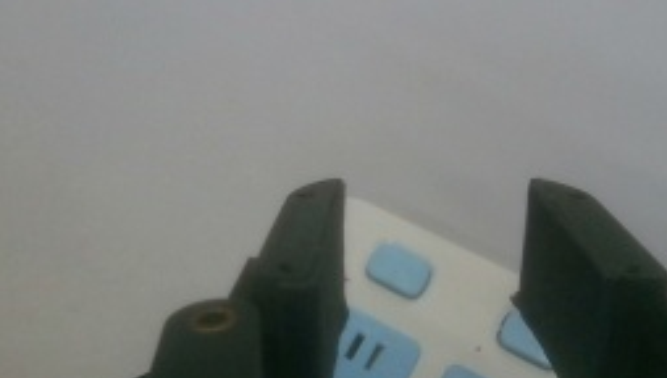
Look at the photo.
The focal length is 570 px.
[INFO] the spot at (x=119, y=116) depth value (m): 0.24
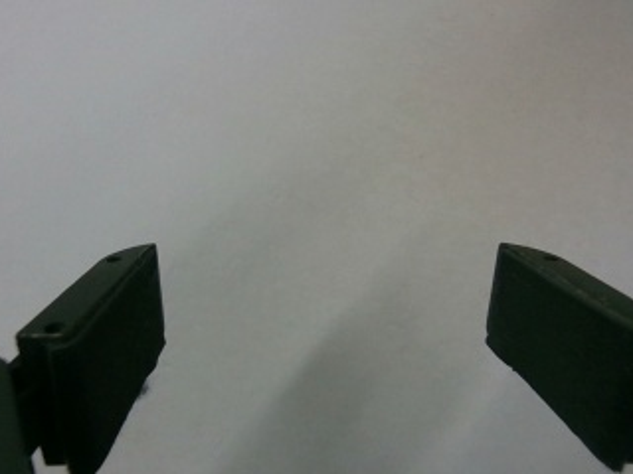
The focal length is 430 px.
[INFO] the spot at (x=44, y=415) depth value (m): 0.06
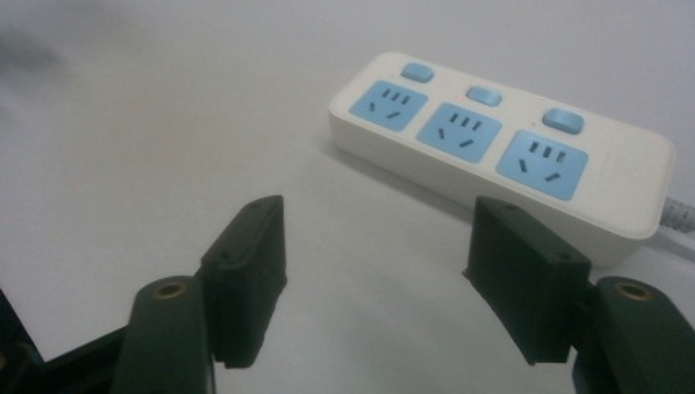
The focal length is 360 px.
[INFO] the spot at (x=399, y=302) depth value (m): 0.17
